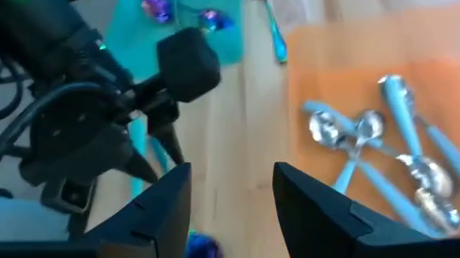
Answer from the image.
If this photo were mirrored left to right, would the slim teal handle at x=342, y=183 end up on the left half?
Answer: Yes
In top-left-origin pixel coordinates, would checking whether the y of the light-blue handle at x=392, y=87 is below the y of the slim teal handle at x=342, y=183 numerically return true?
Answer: Yes
